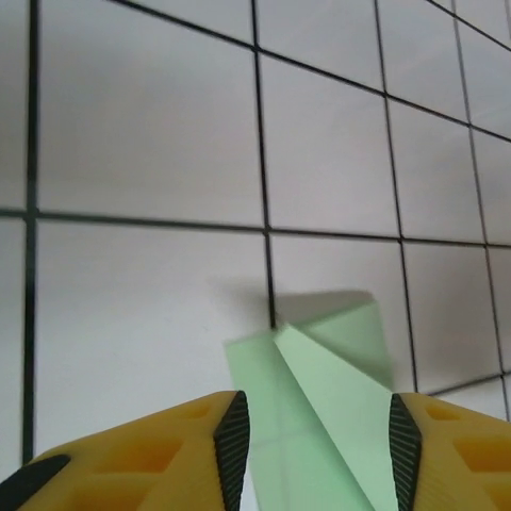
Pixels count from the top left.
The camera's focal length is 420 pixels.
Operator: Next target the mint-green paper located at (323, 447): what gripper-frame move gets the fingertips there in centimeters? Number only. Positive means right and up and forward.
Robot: +0.3, -10.8, +7.9
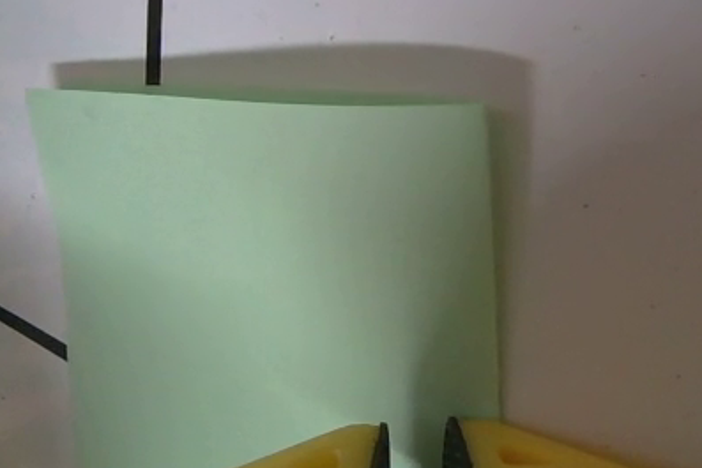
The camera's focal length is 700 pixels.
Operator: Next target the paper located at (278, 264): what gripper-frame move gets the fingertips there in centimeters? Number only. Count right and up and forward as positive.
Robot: -2.2, +1.6, +2.3
